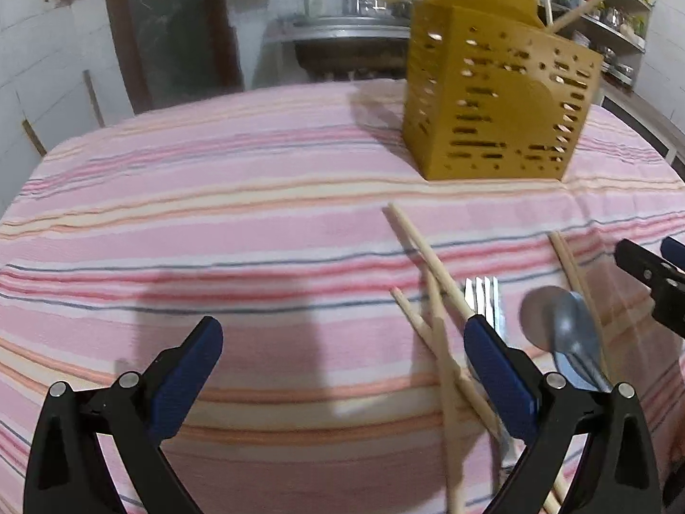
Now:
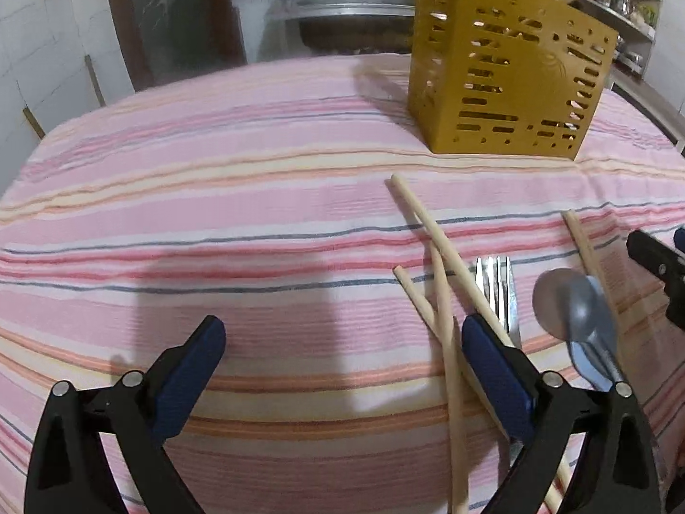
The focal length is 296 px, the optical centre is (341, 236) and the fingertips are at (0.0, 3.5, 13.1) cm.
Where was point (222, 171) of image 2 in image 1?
[228, 198]
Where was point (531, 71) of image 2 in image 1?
[519, 99]
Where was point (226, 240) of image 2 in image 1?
[233, 265]
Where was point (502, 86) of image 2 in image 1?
[491, 115]
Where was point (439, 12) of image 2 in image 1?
[431, 46]
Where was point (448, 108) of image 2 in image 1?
[440, 137]
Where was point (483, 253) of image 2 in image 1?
[473, 274]
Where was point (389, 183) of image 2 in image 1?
[386, 211]
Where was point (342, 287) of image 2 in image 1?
[343, 308]
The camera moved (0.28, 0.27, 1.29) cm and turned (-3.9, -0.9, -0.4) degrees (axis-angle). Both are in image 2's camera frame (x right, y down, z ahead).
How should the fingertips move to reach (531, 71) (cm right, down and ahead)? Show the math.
Match in image 1: (519, 99)
Lens distortion: too large to triangulate
Estimated depth ≈ 14.2 cm
Right of the camera ≈ 12.6 cm
Down from the camera ≈ -10.9 cm
From the fingertips = (right, down, depth) − fingertips = (12.6, -10.9, 14.2) − (0.0, 3.5, 13.1) = (12.6, -14.4, 1.1) cm
Between the fingers? no
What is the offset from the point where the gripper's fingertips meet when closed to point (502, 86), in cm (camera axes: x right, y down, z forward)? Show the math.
Match in image 1: (491, 115)
Lens distortion: too large to triangulate
Estimated depth ≈ 15.3 cm
Right of the camera ≈ 10.5 cm
Down from the camera ≈ -9.7 cm
From the fingertips = (right, down, depth) − fingertips = (10.5, -9.7, 15.3) − (0.0, 3.5, 13.1) = (10.5, -13.2, 2.2) cm
Between the fingers? no
